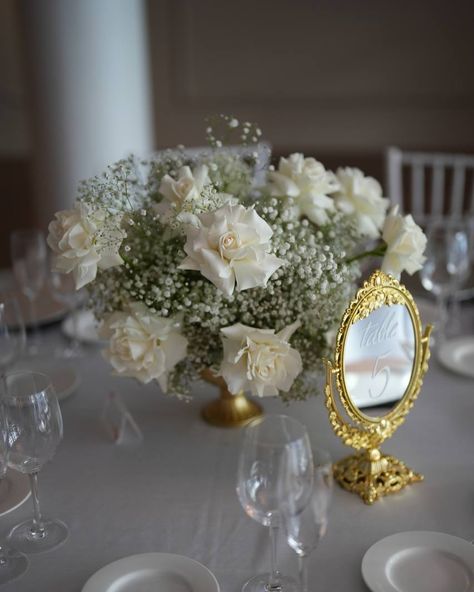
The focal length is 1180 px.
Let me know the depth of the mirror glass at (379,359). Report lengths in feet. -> 4.8 feet
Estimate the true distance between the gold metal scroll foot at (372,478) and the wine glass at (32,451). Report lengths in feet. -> 1.4 feet
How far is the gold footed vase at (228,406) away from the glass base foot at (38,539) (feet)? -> 1.2 feet
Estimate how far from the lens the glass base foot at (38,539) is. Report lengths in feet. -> 4.5 feet
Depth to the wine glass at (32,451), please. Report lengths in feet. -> 4.4 feet
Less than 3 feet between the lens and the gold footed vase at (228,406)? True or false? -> false
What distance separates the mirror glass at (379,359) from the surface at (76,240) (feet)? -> 1.3 feet
